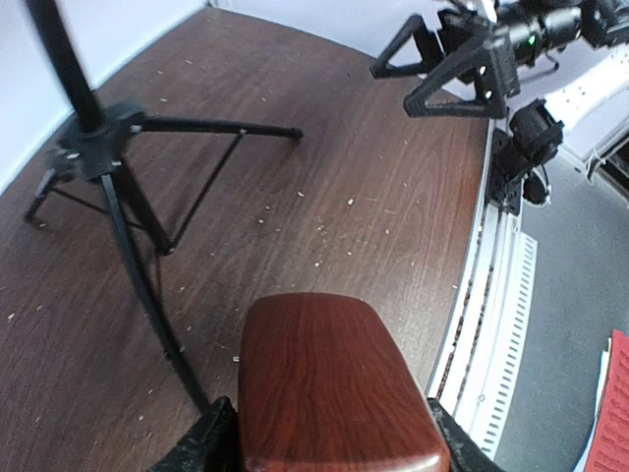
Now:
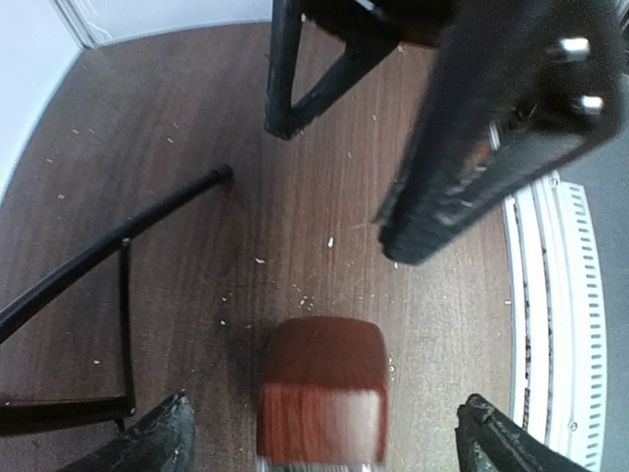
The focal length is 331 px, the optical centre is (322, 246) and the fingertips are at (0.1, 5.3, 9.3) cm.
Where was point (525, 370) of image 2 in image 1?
[454, 339]
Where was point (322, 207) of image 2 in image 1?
[353, 180]
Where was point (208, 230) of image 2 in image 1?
[273, 163]
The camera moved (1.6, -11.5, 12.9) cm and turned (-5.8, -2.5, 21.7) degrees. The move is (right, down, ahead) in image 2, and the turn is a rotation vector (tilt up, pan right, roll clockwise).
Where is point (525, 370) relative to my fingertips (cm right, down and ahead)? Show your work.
Match in image 1: (454, 339)
Lens distortion: too large to triangulate
Estimated depth: about 26.4 cm
Right of the camera: about 19.6 cm
Down from the camera: about 12.0 cm
Offset = (right, down, depth) - fingertips = (19.6, 12.0, 26.4) - (0.1, 5.3, 9.3) = (19.5, 6.7, 17.1) cm
If I closed now, would that point be between the fingertips? no
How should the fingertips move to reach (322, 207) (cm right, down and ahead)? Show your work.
Match in image 1: (353, 180)
Lens distortion: small
Without the rotation = (353, 180) rotated by (5.8, 2.5, -21.7) degrees = (334, 135)
Parallax in y = 135 - 207 = -72 px
Pixels from centre = 135 - 246 = -111 px
Depth = (focal length * move down - pixels from centre * move ahead) / parallax = (331 * (-11.5) - (-111) * 12.9) / (-72) = (-3806.5 - (-1431.9)) / (-72) = -2374.6 / (-72) = 33.0 cm
Right of the camera = (x - centre x) * depth / focal length = (322 - 322) * 33.0 / 331 = 0.0 cm
Down from the camera = (y - centre y) * depth / focal length = (207 - 246) * 33.0 / 331 = -3.9 cm
Offset = (right, down, depth) - fingertips = (0.0, -3.9, 33.0) - (0.1, 5.3, 9.3) = (-0.1, -9.2, 23.7) cm
If I closed now, would that point be between the fingertips? no
